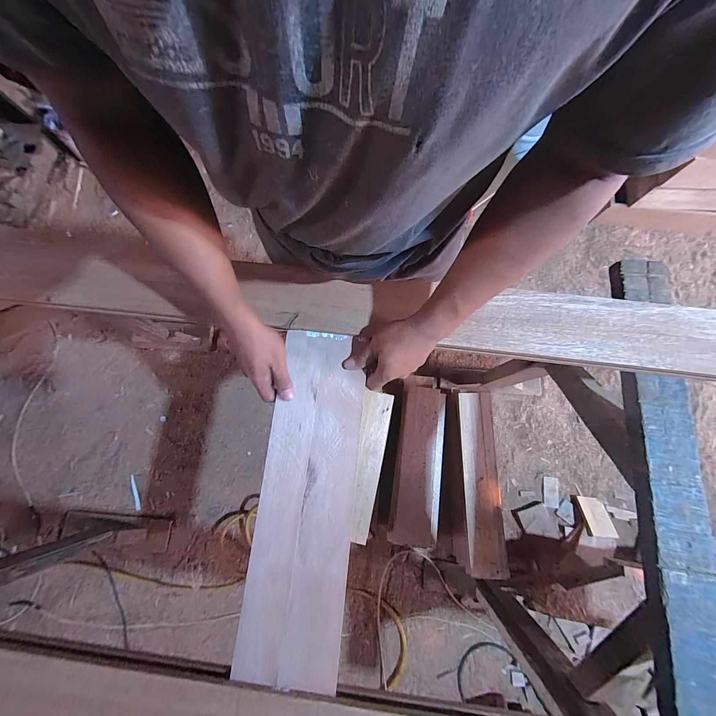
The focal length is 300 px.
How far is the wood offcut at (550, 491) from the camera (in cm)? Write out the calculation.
Edge pixels: (551, 476), (551, 508)
Actual size ≈ 11.9 cm
Apparent size = 508 - 476 = 32 px
Depth = focal length * actual size / apparent size = 300 * 11.9 / 32 = 111.6 cm
